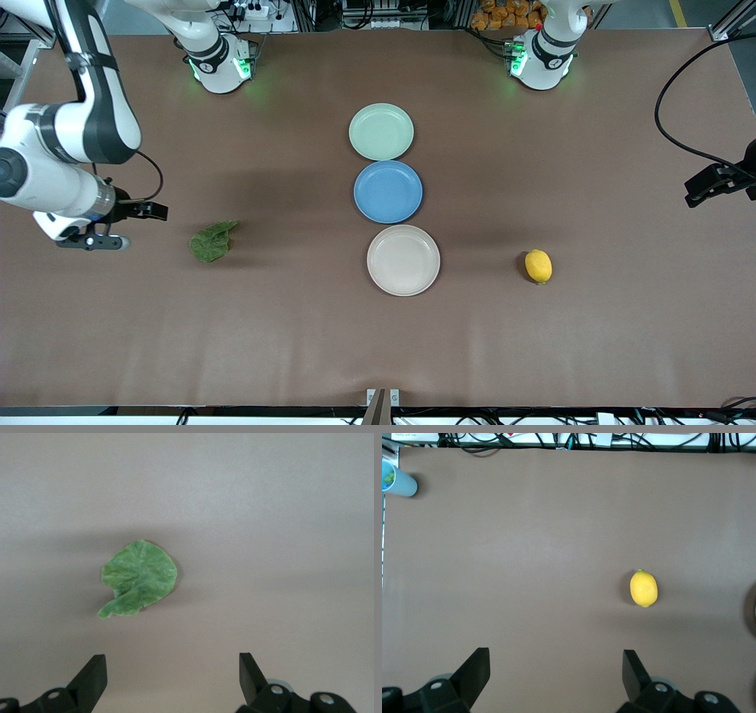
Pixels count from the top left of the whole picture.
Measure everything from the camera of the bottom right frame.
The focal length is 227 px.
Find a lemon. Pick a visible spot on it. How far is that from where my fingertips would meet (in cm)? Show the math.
Where the fingertips would meet: pixel (556, 660), depth ~ 16.4 cm
Lemon: pixel (643, 588), depth ~ 52.9 cm
Ahead = object depth - fingertip depth = 52.9 - 16.4 = 36.5 cm
Right of the fingertips ~ 18.0 cm
Down from the fingertips ~ -3.2 cm
Distance = sqrt(ahead**2 + right**2 + down**2) = sqrt(36.5**2 + 18.0**2 + (-3.2)**2) = 40.8 cm
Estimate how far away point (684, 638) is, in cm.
57.9
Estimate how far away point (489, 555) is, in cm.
63.6
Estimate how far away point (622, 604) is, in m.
0.595
